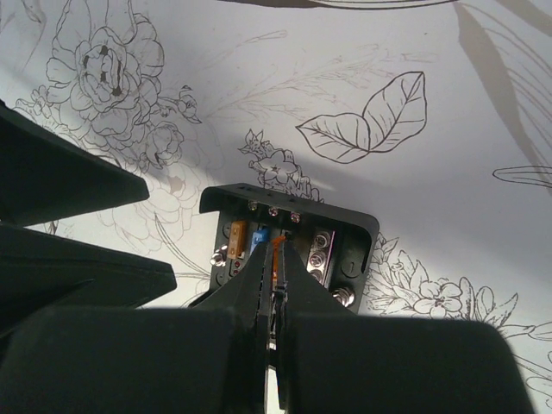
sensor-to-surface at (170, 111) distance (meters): 0.22
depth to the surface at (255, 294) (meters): 0.09
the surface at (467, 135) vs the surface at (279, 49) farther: surface at (279, 49)
